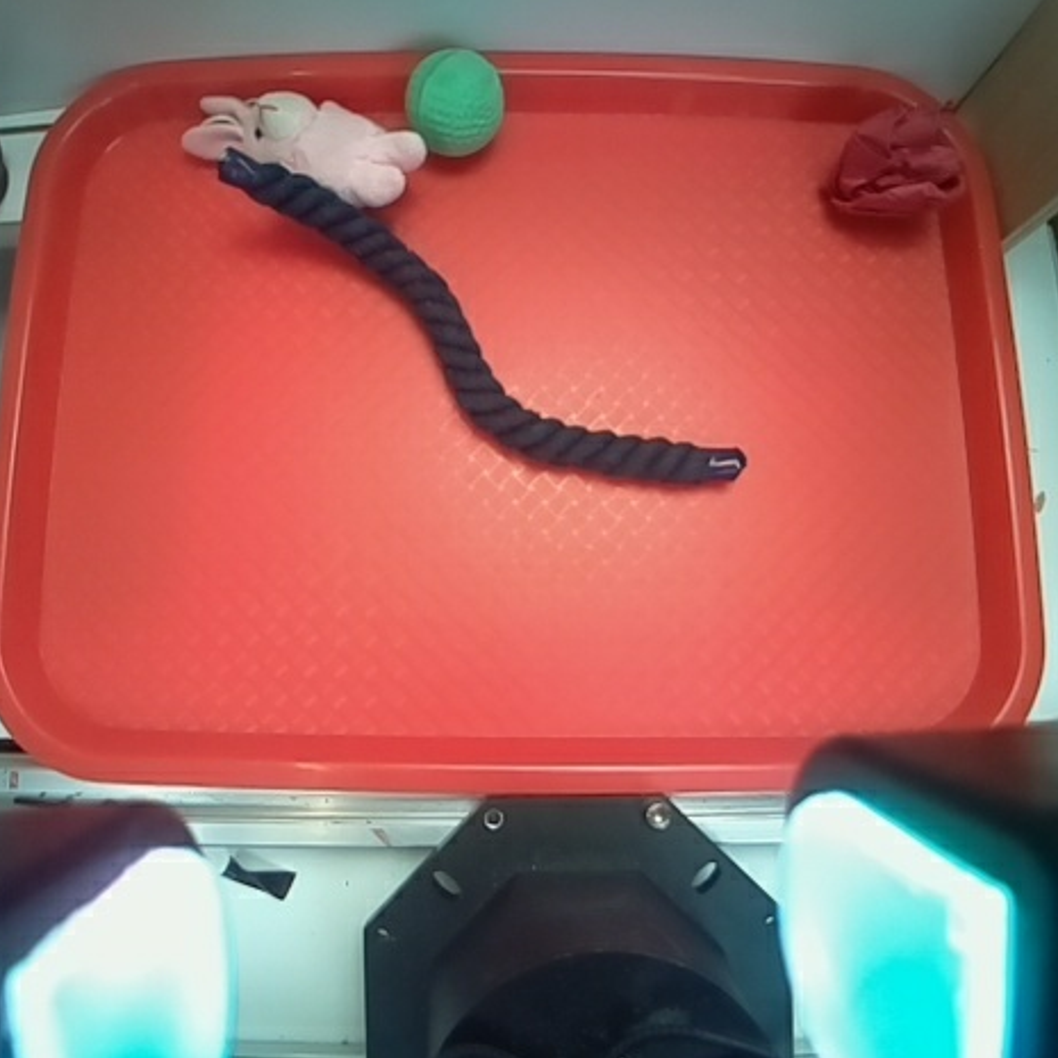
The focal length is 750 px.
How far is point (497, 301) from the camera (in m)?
0.308
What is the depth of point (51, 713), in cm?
28.7
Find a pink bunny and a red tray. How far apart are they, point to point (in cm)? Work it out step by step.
Pink bunny: pixel (310, 144), depth ≈ 28.7 cm
Red tray: pixel (506, 649), depth ≈ 29.6 cm
Difference across the image ≈ 21.2 cm
Depth difference = 29.6 - 28.7 = 0.9 cm
Straight-line distance = √(difference across the image² + depth difference²) = √(21.2² + 0.9²) = 21.2 cm
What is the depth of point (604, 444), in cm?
29.6
